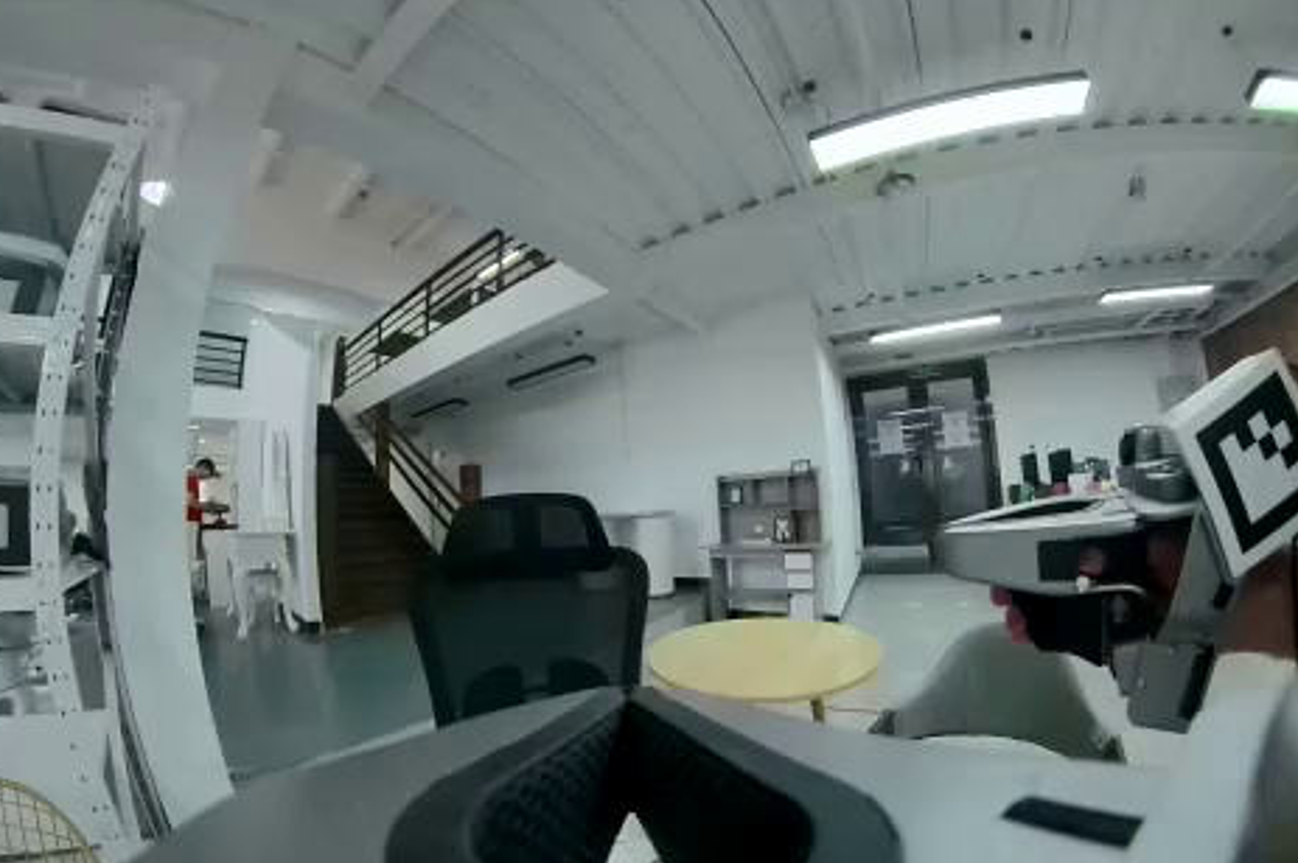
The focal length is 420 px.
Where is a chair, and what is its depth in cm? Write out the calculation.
Position in the image: (525, 592)
Edges: (413, 622), (650, 574)
Size in pixels = √((650 − 413)² + (622 − 574)²) = 242 px
Real size ≈ 50.3 cm
Distance from the camera = focal length × real size ÷ size in pixels = 420 × 50.3 ÷ 242 = 87.3 cm
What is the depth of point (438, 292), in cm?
445.6
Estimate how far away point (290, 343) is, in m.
2.940
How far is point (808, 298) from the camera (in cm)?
323.6
